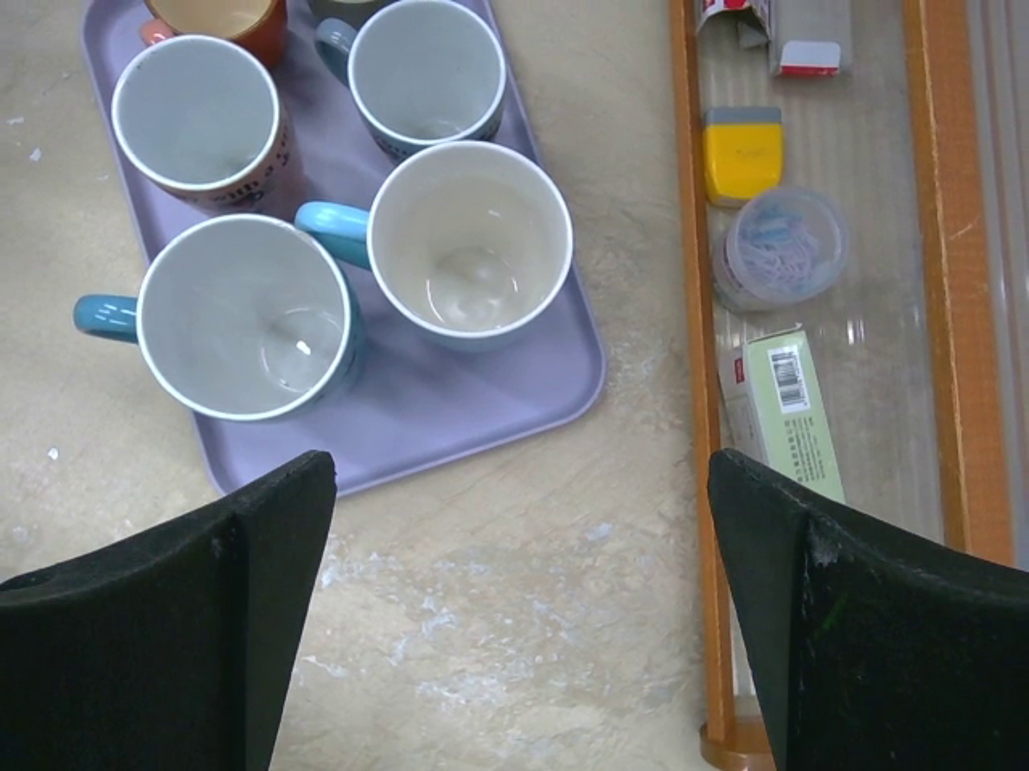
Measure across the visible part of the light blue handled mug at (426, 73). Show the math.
Physical size ≈ 6.9 cm
Edge pixels: (351, 90), (504, 57)
Size in pixels = sqrt((504 - 351)^2 + (90 - 57)^2) = 157 px
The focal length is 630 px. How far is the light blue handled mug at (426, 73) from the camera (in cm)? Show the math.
Distance from the camera = focal length * physical size / size in pixels = 630 * 6.9 / 157 = 27.7 cm
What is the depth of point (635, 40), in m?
0.379
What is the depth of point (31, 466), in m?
0.332
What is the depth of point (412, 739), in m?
0.339
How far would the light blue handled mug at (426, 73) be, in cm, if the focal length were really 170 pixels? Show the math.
Distance from the camera = focal length * physical size / size in pixels = 170 * 6.9 / 157 = 7.5 cm
